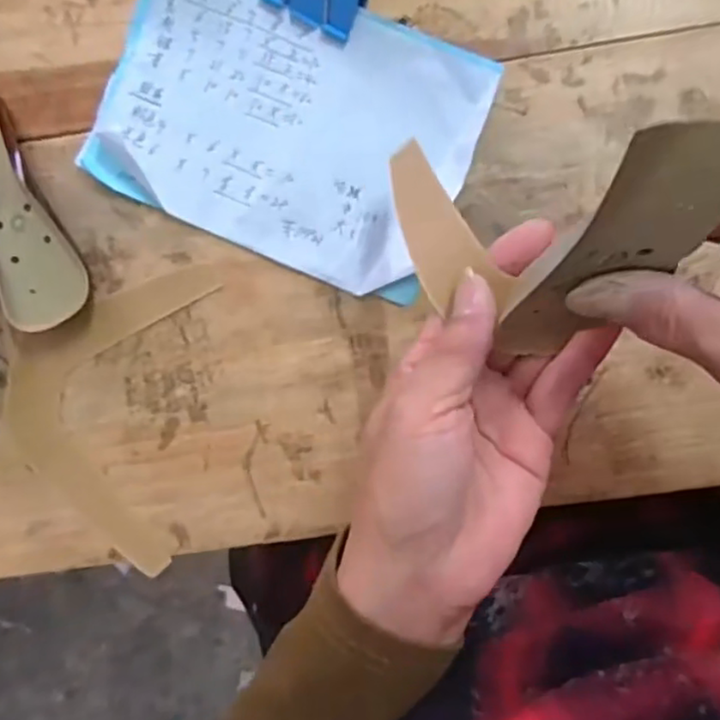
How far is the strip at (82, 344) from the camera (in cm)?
35.2
